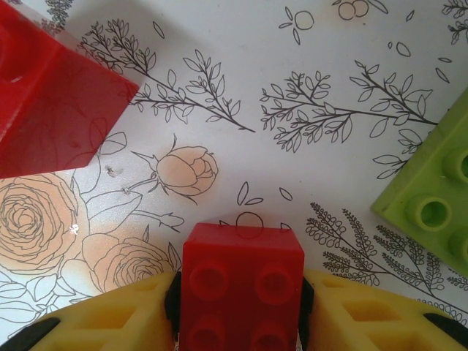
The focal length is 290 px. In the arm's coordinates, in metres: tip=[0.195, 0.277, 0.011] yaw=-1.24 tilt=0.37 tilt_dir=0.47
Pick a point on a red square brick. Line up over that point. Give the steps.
Red square brick: at (241, 292)
Spot straight below the gripper: (239, 284)
Gap right in the image ≈ 0.001 m
Gap up in the image ≈ 0.005 m (as if seen from straight overhead; perspective puts the point's pixel below the landing spot)
Image right, in the arm's axes = (cos(yaw), sin(yaw)) = (cos(-1.24), sin(-1.24)) = (0.325, -0.946)
Image up, in the arm's axes = (-sin(yaw), cos(yaw)) = (0.946, 0.325)
Move = gap right × image right + gap up × image up = 0.001 × (0.325, -0.946) + 0.005 × (0.946, 0.325) = (0.005, 0.001) m
New position = tip + move = (0.195, 0.277) + (0.005, 0.001) = (0.200, 0.278) m
Length of the move = √(0.005² + 0.001²) = 0.005 m
Already lined up (within 0.02 m)? 0.005 < 0.02, so yes
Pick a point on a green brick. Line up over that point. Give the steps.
Green brick: at (431, 209)
Spot straight below the gripper: (239, 284)
Gap right in the image ≈ 0.054 m
Gap up in the image ≈ 0.026 m
Image right, in the arm's axes = (cos(yaw), sin(yaw)) = (cos(-1.24), sin(-1.24)) = (0.325, -0.946)
Image up, in the arm's axes = (-sin(yaw), cos(yaw)) = (0.946, 0.325)
Move = gap right × image right + gap up × image up = 0.054 × (0.325, -0.946) + 0.026 × (0.946, 0.325) = (0.042, -0.043) m
New position = tip + move = (0.195, 0.277) + (0.042, -0.043) = (0.237, 0.234) m
Length of the move = √(0.042² + (-0.043)²) = 0.060 m
Already lined up (within 0.02 m)? 0.060 ≥ 0.02, so no
